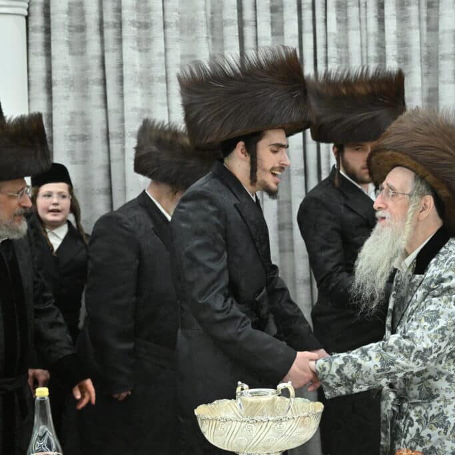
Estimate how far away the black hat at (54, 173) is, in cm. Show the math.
Edges: (31, 179), (70, 177)
True span ~ 14.9 cm
Span in the image = sqrt((70 - 31)**2 + (179 - 177)**2) = 39 px
Focal length ~ 1230 px
Distance = focal length * true span / span in the image = 1230 * 14.9 / 39 = 469.9 cm
